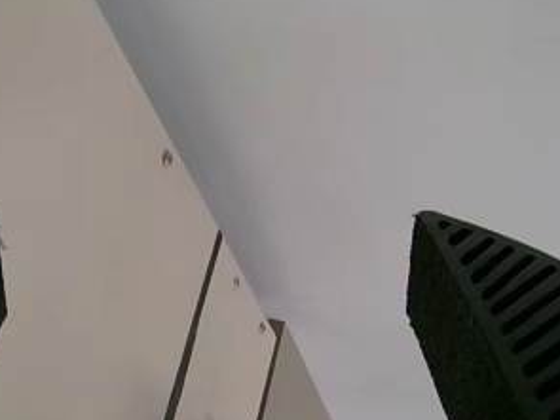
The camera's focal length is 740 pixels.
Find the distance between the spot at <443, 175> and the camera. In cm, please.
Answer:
I'd say 69.2 cm.
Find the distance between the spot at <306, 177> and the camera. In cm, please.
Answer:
I'd say 75.5 cm.
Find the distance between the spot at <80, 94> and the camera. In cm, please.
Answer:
I'd say 52.0 cm.
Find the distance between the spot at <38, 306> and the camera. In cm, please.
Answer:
I'd say 49.7 cm.
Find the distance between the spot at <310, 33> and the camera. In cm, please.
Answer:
I'd say 58.4 cm.
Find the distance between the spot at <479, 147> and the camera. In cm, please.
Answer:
I'd say 64.8 cm.
